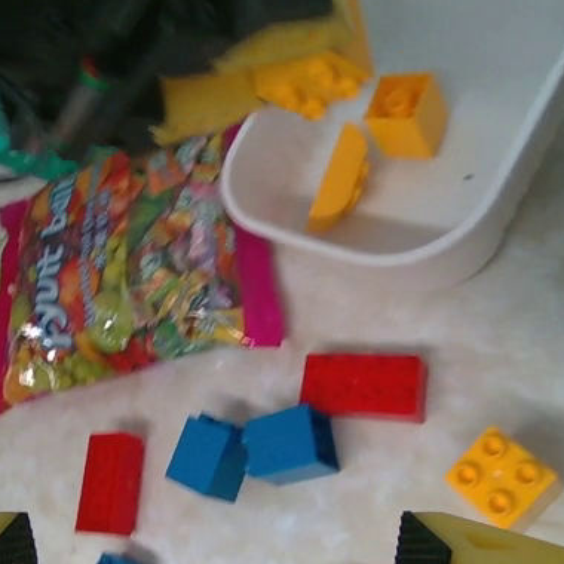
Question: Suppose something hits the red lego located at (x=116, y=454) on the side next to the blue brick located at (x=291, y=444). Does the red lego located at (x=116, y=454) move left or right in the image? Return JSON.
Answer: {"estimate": "left"}

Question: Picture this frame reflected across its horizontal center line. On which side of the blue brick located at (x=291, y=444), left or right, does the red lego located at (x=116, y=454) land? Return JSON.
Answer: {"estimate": "left"}

